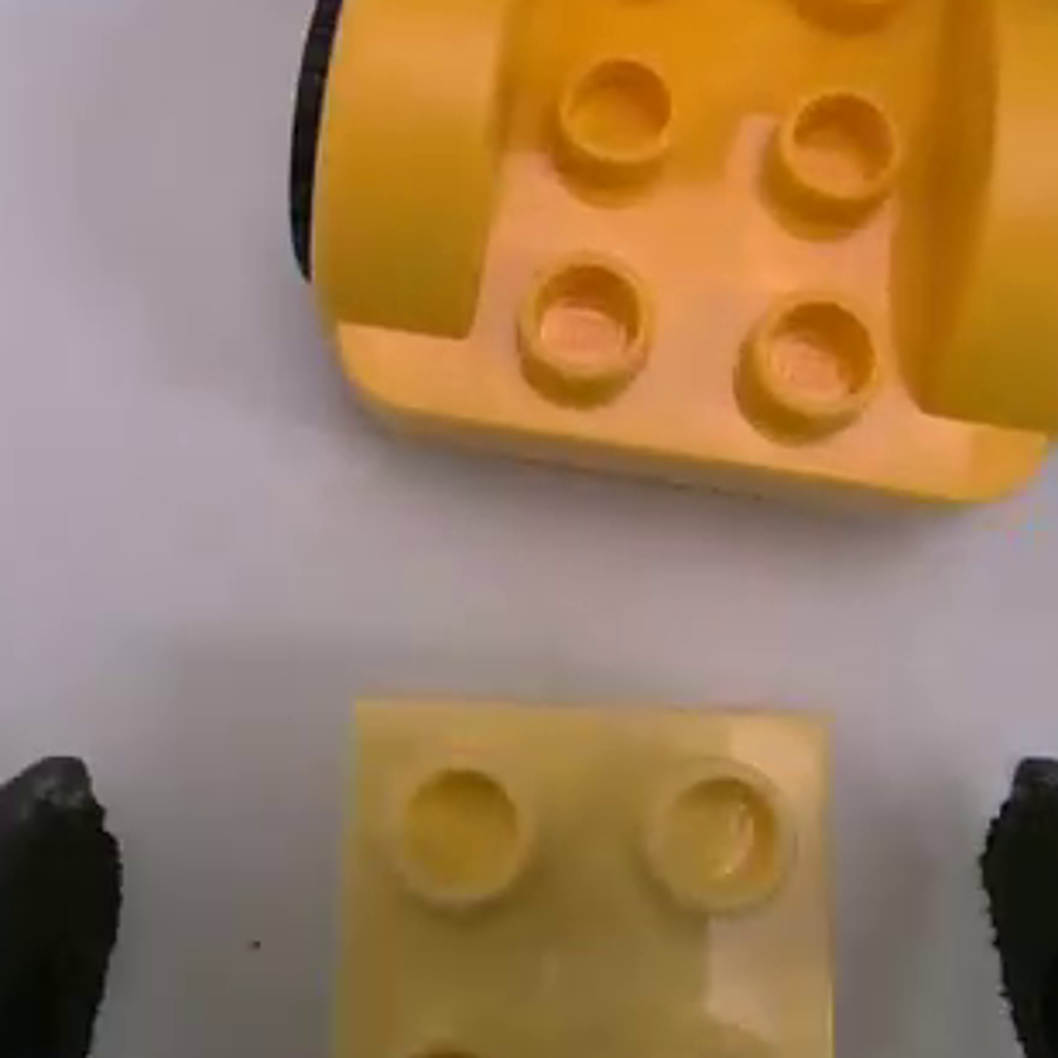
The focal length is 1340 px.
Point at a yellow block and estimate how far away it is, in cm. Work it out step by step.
Pixel: (587, 970)
Opposite edges: (340, 931), (826, 931)
Size in pixels = 826 - 340 = 486 px
Actual size ~ 3.1 cm
Distance from the camera = focal length * actual size / size in pixels = 1340 * 3.1 / 486 = 8.5 cm
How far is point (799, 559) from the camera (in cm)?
11.2
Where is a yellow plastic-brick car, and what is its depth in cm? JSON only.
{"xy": [731, 142], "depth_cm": 9.9}
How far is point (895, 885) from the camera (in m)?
0.105
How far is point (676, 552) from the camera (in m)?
0.112
